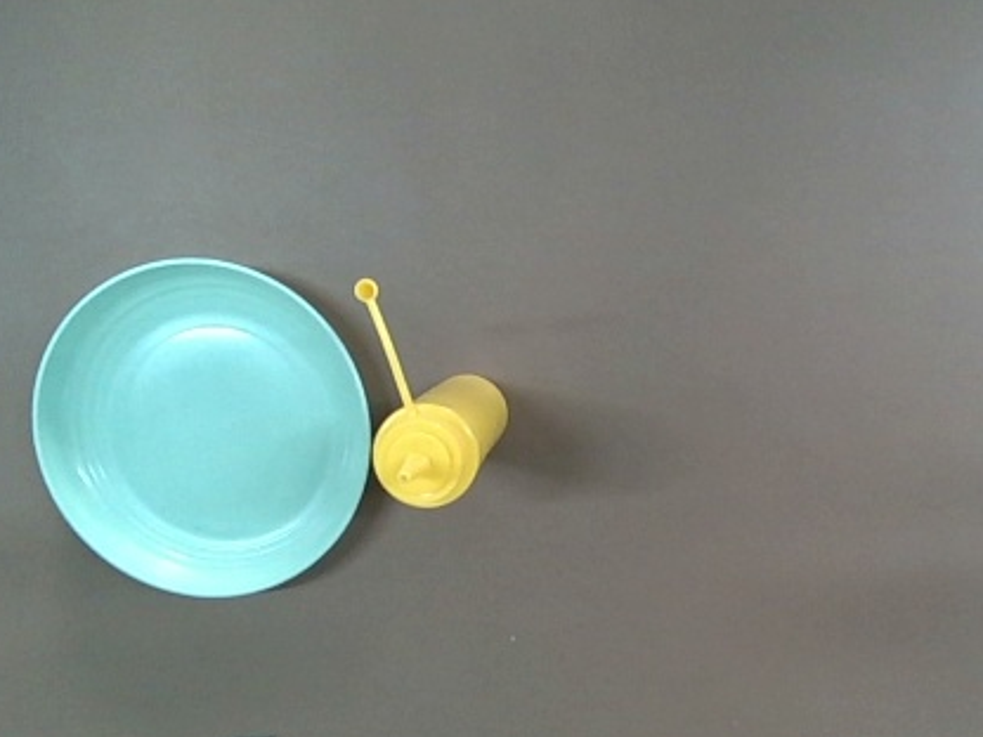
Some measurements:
> Pulling the plate at x=202, y=428 to centre it in the picture: is the trailing edge its right or left side? Format: JSON
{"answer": "left"}
> To grab the plate at x=202, y=428, should the gripper move toward the right or left side of the image? Format: JSON
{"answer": "left"}
